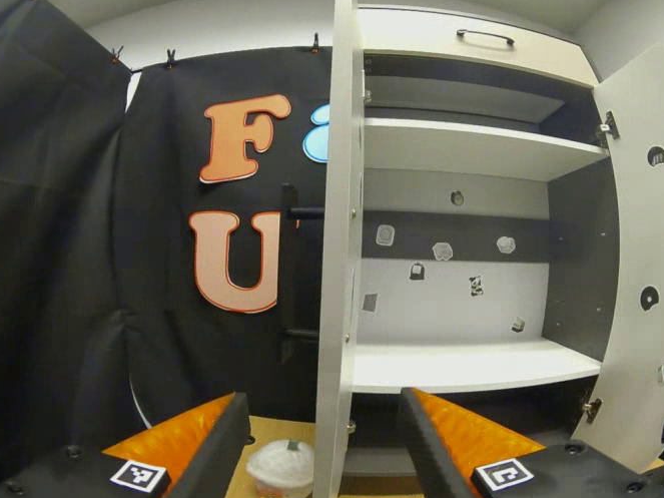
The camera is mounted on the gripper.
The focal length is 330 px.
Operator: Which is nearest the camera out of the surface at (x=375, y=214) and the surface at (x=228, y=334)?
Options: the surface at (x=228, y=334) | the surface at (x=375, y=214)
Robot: the surface at (x=375, y=214)
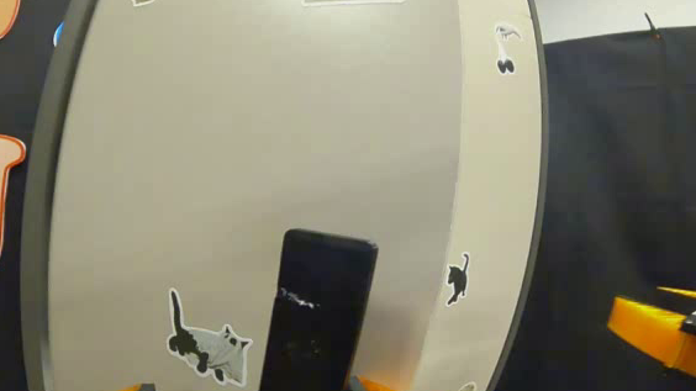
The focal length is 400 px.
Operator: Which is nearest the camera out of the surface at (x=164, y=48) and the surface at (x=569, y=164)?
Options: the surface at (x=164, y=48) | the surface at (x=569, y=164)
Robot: the surface at (x=164, y=48)
